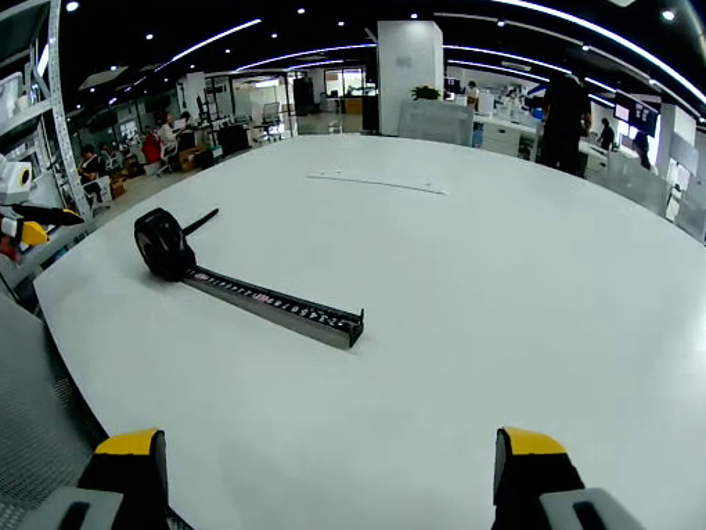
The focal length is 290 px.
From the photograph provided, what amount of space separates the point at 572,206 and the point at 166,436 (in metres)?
0.797

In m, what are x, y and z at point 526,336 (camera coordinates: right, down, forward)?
(0.162, 0.062, 0.231)

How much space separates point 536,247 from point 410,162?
0.441 metres

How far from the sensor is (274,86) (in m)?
5.263

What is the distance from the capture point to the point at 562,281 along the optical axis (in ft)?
0.986

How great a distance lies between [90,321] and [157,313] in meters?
0.118

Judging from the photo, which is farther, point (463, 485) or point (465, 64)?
point (465, 64)

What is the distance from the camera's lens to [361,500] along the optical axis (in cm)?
12.9

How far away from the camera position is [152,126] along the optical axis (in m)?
4.434

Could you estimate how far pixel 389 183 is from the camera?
1.872 feet

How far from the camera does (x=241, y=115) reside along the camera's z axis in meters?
5.062

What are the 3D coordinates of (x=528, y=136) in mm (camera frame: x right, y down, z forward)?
(1858, -1406, 2491)

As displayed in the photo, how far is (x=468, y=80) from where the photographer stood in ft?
16.526

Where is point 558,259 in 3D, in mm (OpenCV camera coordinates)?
(293, -16, 343)

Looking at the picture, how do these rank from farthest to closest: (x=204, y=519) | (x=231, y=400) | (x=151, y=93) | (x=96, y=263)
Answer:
(x=151, y=93)
(x=96, y=263)
(x=231, y=400)
(x=204, y=519)

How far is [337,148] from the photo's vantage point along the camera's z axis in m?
0.889

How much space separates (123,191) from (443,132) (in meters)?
4.590

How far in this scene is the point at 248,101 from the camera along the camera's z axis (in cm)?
510.7

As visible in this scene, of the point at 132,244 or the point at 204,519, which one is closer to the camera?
the point at 204,519

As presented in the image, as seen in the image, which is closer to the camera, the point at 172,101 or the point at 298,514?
the point at 298,514

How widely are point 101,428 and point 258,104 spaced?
637.2 centimetres

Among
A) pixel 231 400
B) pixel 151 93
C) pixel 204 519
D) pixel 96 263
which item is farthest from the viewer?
pixel 151 93

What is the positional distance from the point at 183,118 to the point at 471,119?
192.38 inches
